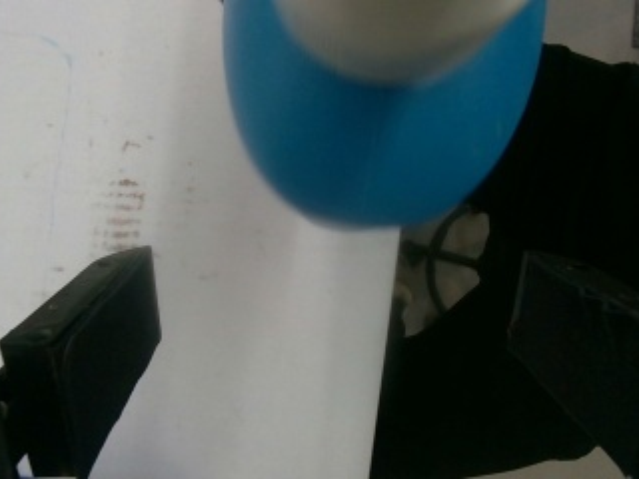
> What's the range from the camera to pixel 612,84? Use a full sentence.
From where the picture was taken, pixel 612,84 is about 19.1 in away.
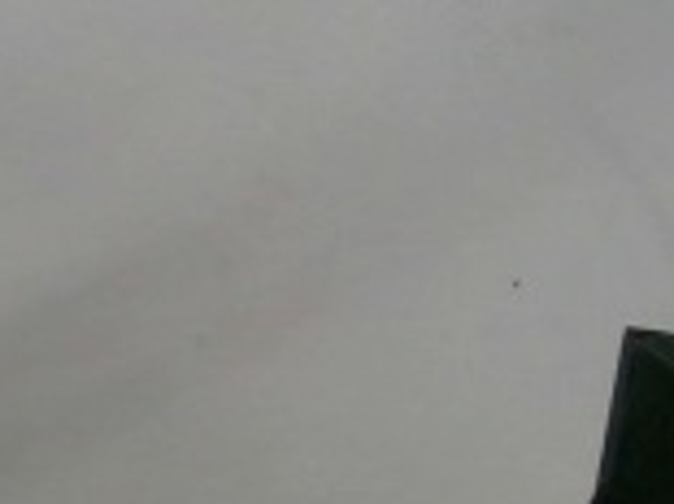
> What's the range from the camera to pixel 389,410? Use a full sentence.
From where the picture was taken, pixel 389,410 is about 8.4 in away.
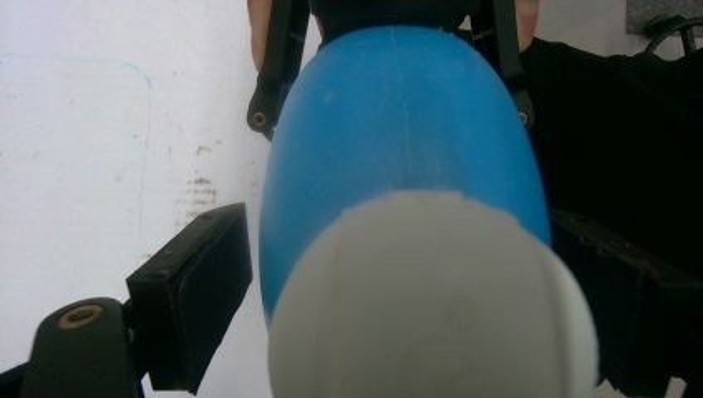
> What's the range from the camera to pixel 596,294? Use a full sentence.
From where the picture was taken, pixel 596,294 is about 2.9 in away.
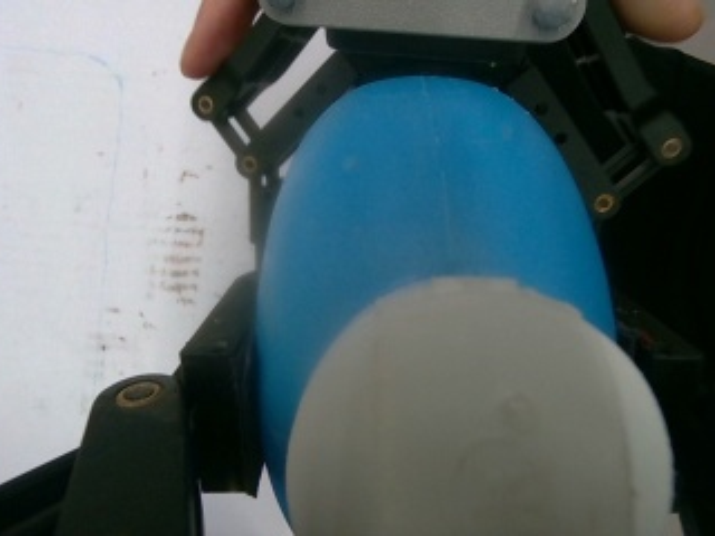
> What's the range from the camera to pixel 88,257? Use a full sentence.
From where the picture was taken, pixel 88,257 is about 15.5 in away.
